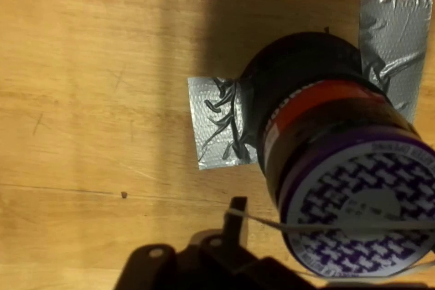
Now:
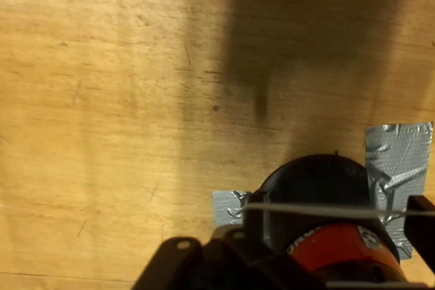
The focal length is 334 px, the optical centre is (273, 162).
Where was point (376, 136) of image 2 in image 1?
[371, 9]
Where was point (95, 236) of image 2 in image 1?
[55, 134]
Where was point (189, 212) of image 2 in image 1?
[161, 104]
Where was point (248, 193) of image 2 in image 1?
[228, 80]
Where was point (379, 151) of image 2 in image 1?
[374, 29]
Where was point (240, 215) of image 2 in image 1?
[220, 109]
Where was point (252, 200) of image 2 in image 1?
on the gripper
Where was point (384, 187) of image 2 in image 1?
[379, 74]
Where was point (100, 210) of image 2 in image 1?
[59, 100]
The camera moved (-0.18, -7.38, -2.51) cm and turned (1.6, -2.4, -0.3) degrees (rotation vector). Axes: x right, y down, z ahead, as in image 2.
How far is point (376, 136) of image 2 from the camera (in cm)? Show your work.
Match in image 1: (371, 9)
Lens distortion: small
With the camera's turn undone = (371, 9) rotated by (-1.6, 2.4, 0.3) degrees = (386, 19)
Shift in y = 19 − 136 = -117 px
Pixels from centre = 19 − 162 = -143 px
Depth = (focal length × move down − pixels from centre × move ahead) / shift = (334 × (-7.38) − (-143) × (-2.51)) / (-117) = (-2464.92 − 358.93) / (-117) = -2823.85 / (-117) = 24.1 cm
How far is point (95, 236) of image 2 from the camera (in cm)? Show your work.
Match in image 1: (55, 134)
Lens distortion: small
With the camera's turn undone = (55, 134) rotated by (-1.6, 2.4, 0.3) degrees = (75, 143)
Shift in y = 143 − 236 = -93 px
Pixels from centre = 143 − 162 = -19 px
Depth = (focal length × move down − pixels from centre × move ahead) / shift = (334 × (-7.38) − (-19) × (-2.51)) / (-93) = (-2464.92 − 47.69) / (-93) = -2512.61 / (-93) = 27.0 cm
